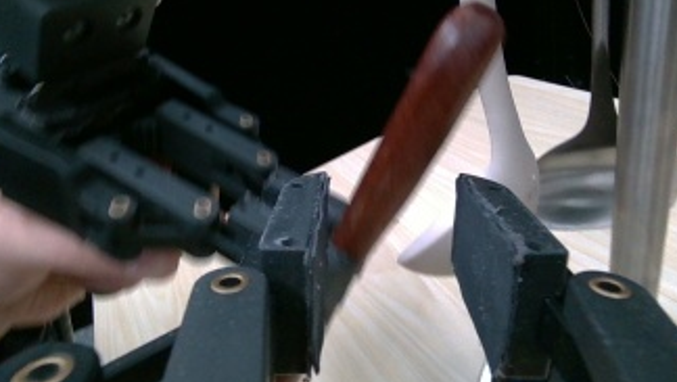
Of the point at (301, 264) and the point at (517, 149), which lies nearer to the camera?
point at (301, 264)
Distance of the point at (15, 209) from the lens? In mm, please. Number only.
146
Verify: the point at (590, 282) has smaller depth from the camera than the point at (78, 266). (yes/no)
yes
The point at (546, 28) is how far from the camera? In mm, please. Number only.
1387
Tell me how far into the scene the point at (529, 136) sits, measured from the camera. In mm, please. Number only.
497
